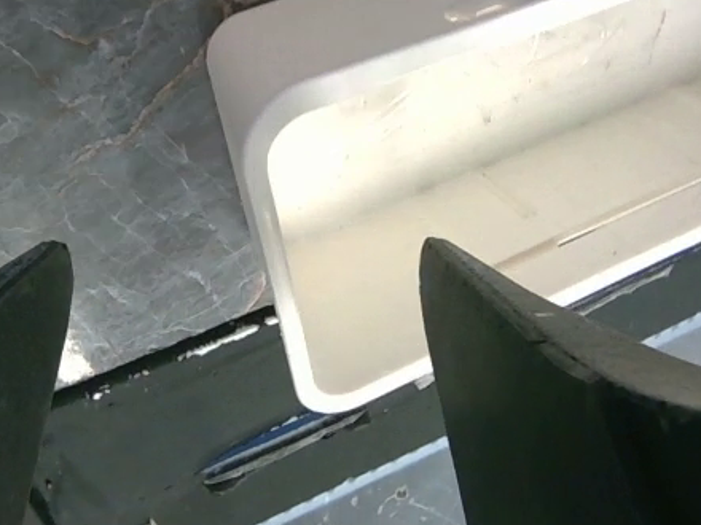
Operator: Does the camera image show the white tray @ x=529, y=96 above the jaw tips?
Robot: yes
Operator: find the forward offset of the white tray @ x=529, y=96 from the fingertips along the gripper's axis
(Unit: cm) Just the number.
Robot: 8.2
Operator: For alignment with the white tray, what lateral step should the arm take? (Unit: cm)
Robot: right 9.5
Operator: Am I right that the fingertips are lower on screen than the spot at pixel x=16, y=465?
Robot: no
